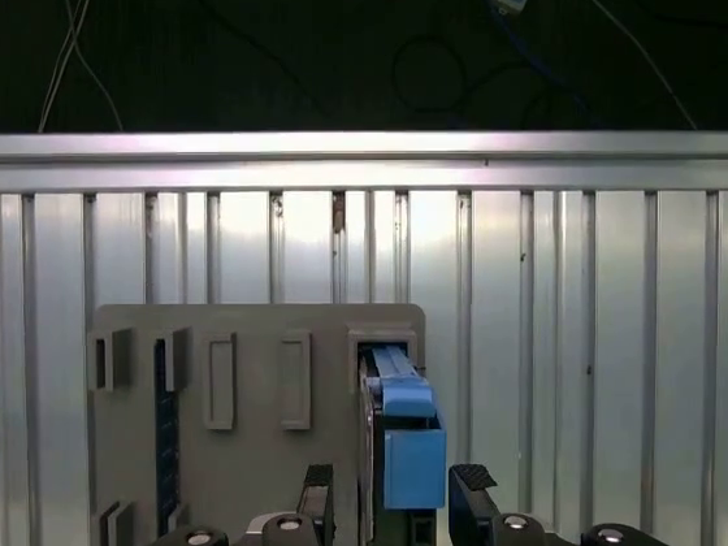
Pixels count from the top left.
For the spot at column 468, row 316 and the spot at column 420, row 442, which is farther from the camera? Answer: spot at column 468, row 316
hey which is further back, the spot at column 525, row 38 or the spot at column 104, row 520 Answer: spot at column 525, row 38
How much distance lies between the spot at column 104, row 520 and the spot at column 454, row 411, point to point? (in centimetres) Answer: 22.2
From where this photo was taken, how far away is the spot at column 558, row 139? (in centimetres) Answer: 32.8
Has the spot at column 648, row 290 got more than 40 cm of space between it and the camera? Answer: No.
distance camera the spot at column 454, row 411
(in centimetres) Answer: 32.7
